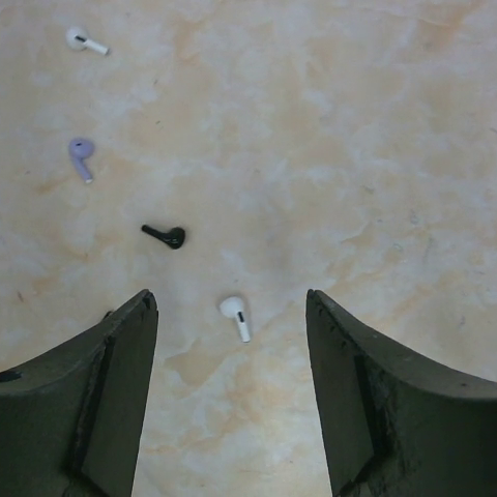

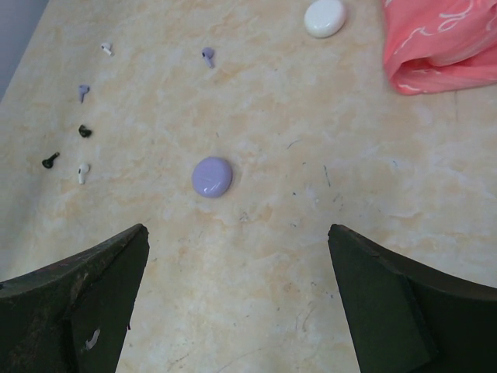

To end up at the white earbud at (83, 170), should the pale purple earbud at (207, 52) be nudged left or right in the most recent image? Left
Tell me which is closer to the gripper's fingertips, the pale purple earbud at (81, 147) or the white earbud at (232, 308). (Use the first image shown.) The white earbud
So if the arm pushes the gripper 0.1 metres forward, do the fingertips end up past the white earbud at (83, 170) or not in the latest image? No
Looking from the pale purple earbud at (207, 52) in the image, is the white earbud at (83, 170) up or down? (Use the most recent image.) Down
